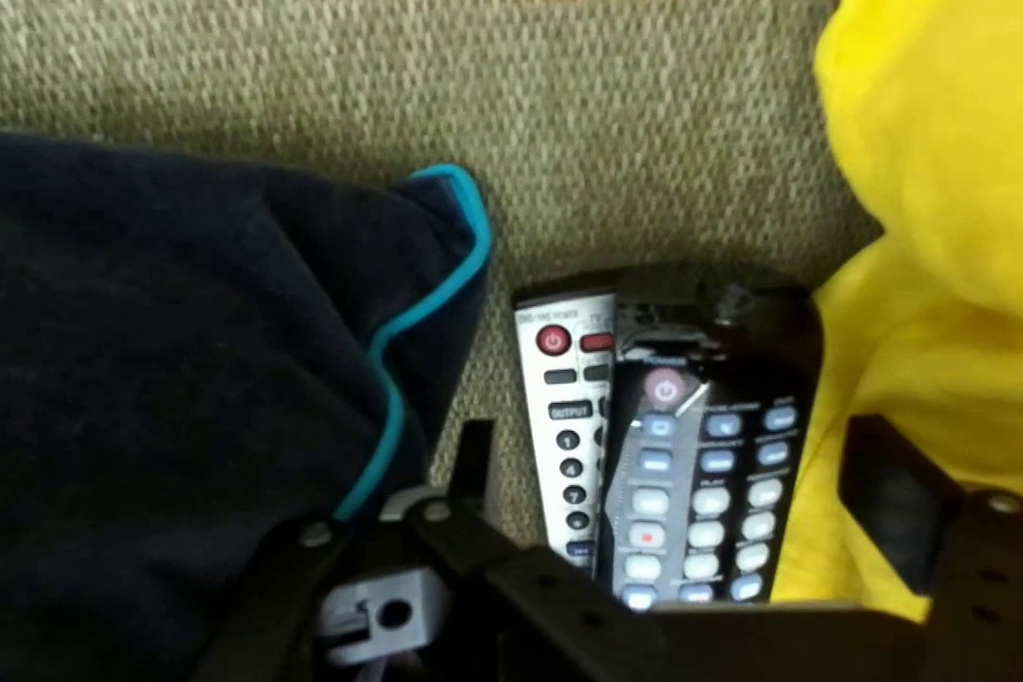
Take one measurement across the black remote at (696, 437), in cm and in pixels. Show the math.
Actual span ≈ 4.4 cm
Edge pixels: (607, 431), (801, 445)
Apparent span = √((801 - 607)² + (445 - 431)²) = 195 px
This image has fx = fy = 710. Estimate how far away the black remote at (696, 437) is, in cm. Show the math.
Distance from the camera = focal length · actual span / apparent span = 710 · 4.4 / 195 = 16.0 cm
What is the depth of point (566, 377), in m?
0.186
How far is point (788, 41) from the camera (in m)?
0.155
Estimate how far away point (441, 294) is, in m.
0.155
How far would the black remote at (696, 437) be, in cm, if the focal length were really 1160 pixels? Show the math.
Distance from the camera = focal length · actual span / apparent span = 1160 · 4.4 / 195 = 26.2 cm
